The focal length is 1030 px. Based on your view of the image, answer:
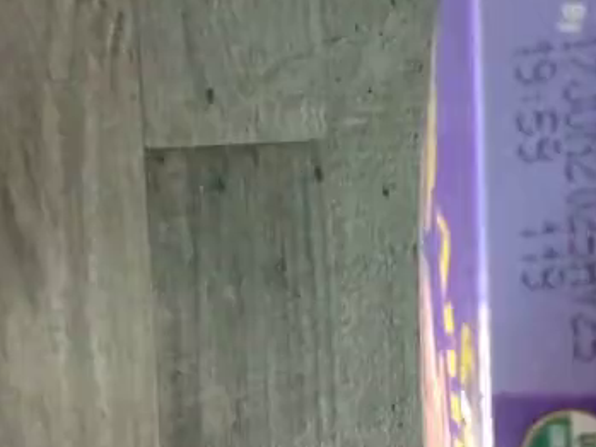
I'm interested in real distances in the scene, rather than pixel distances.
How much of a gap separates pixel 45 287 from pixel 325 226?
0.432 ft

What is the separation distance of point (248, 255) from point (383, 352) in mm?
78

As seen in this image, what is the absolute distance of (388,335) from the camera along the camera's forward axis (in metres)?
0.483

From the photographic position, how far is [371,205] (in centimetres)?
48.4

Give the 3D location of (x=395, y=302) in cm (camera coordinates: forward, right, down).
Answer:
(48.3, 4.6, 3.8)

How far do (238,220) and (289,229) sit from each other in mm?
24

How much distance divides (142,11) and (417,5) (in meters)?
0.129

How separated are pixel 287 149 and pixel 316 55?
4.6cm

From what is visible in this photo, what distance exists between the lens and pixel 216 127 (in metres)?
0.486

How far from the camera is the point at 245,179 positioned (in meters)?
0.485

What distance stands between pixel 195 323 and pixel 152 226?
0.049 meters

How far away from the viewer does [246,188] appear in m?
0.485

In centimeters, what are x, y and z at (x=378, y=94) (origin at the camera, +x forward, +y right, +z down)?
(48.4, 3.8, -6.1)

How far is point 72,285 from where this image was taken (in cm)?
48.7

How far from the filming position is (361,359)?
1.586 ft

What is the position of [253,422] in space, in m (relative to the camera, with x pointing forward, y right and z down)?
(0.484, -0.021, 0.093)

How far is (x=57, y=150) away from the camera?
0.488 m

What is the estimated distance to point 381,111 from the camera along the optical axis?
0.484 meters
